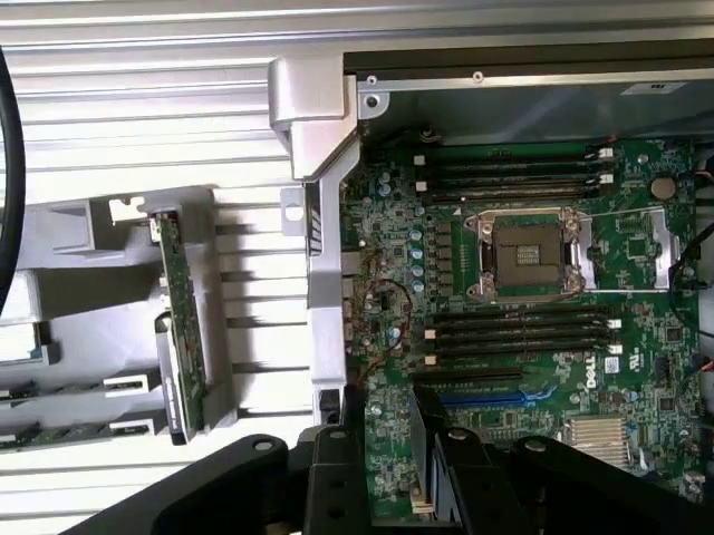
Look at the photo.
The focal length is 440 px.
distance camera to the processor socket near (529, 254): 35.7 centimetres
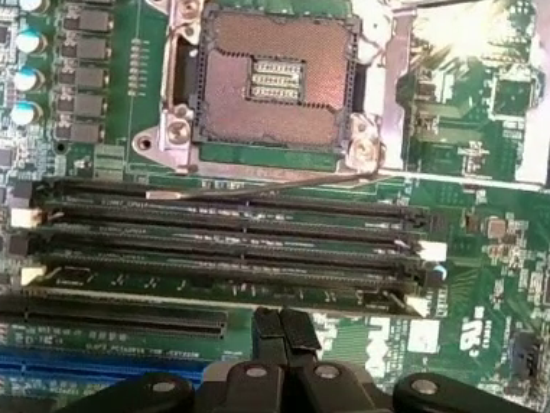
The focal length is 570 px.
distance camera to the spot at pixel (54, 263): 20.7 centimetres
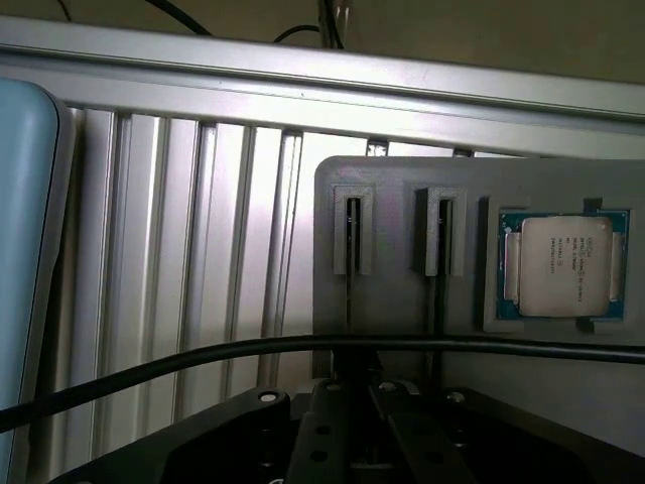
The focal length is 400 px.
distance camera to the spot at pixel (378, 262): 18.2 centimetres
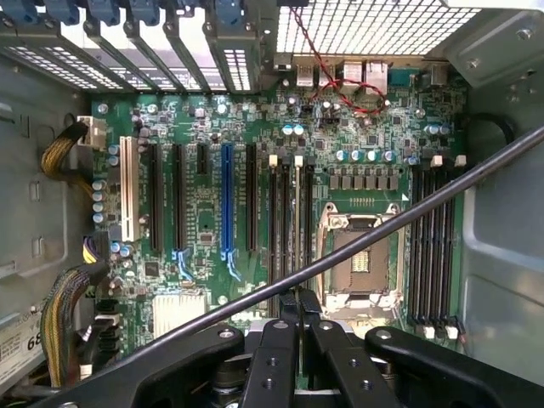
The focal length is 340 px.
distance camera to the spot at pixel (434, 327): 28.9 centimetres
